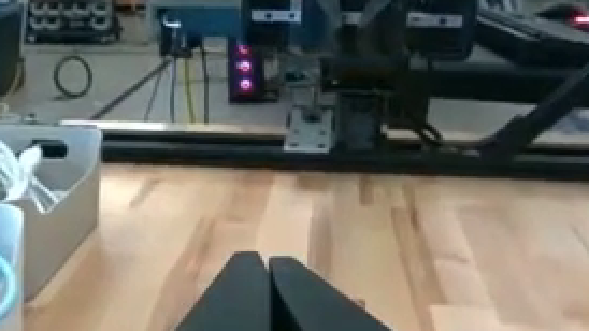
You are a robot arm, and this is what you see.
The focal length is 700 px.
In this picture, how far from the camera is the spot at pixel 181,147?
Roughly 55.4 centimetres.
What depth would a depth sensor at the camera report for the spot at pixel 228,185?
Roughly 51.1 centimetres.
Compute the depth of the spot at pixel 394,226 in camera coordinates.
Roughly 46.4 centimetres.
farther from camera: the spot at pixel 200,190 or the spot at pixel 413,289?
The spot at pixel 200,190.
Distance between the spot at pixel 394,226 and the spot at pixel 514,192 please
Roughly 10.7 centimetres.
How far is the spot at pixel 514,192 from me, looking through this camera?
Roughly 51.6 centimetres.
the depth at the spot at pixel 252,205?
Roughly 48.3 centimetres.
